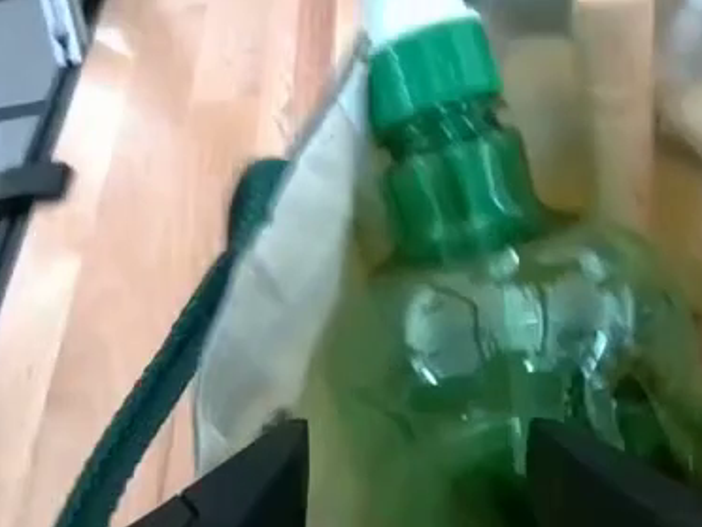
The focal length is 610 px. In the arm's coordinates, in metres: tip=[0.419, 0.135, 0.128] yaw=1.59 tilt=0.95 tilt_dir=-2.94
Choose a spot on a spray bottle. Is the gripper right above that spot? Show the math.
Spray bottle: pixel (523, 354)
Spot straight below the gripper: (421, 454)
Gap right in the image ≈ 0.021 m
Gap up in the image ≈ 0.015 m
Image right, in the arm's axes = (cos(yaw), sin(yaw)) = (cos(1.59), sin(1.59)) = (-0.019, 1.000)
Image up, in the arm's axes = (-sin(yaw), cos(yaw)) = (-1.000, -0.019)
Move = gap right * image right + gap up * image up = 0.021 * (-0.019, 1.000) + 0.015 * (-1.000, -0.019) = (-0.015, 0.021) m
Goal = tip + move = (0.419, 0.135) + (-0.015, 0.021) = (0.404, 0.156) m
Length of the move = sqrt((-0.015)^2 + 0.021^2) = 0.026 m
Lined up (within 0.02 m)? 0.026 >= 0.02, so no
